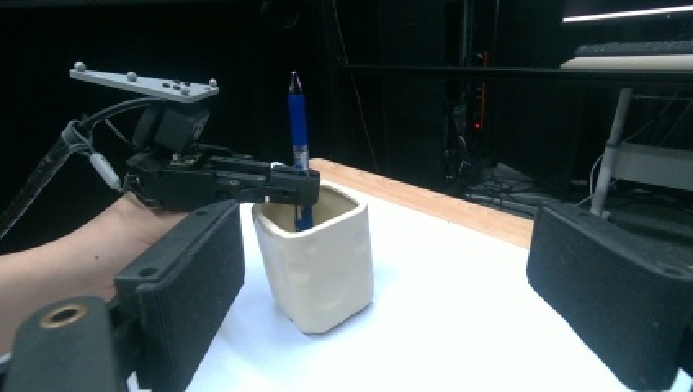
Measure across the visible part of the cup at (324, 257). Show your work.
True size ~ 9.5 cm
Edge pixels: (267, 273), (372, 245)
Apparent size = sqrt((372 - 267)**2 + (273 - 245)**2) = 109 px
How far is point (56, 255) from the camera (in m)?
0.24
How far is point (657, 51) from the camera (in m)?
1.08
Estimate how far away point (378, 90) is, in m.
1.72
